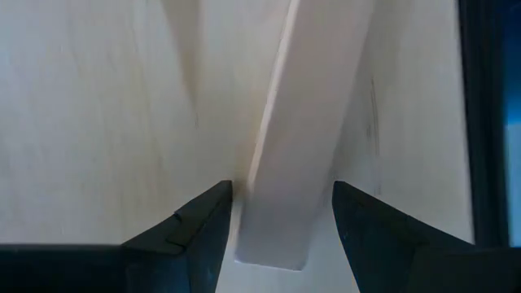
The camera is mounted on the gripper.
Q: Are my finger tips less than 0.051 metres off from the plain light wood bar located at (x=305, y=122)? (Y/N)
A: Y
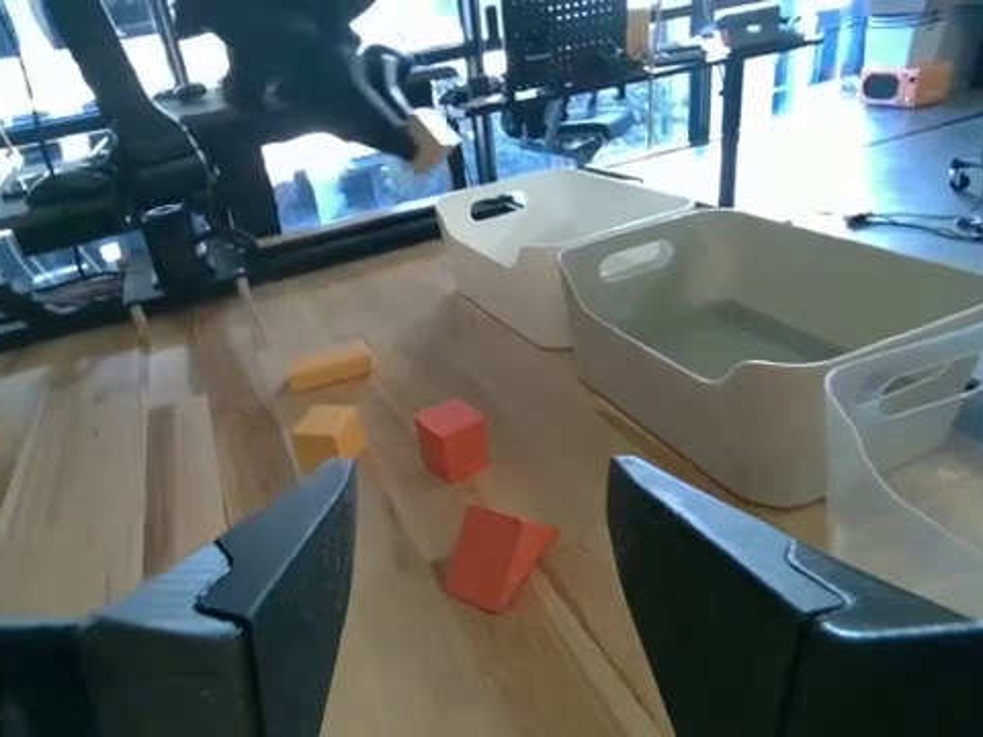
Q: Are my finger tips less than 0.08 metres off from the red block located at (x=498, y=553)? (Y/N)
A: N
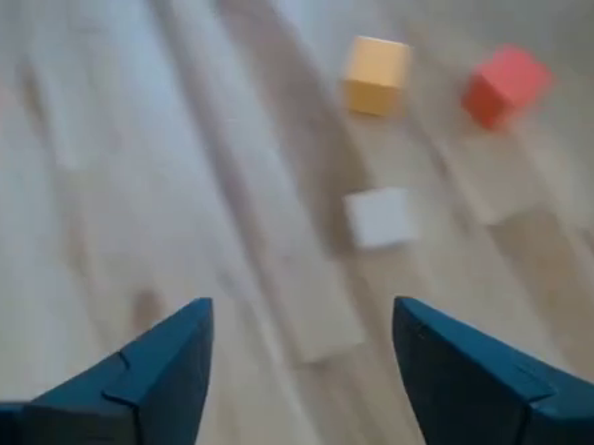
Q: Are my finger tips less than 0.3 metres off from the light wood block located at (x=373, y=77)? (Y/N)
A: Y
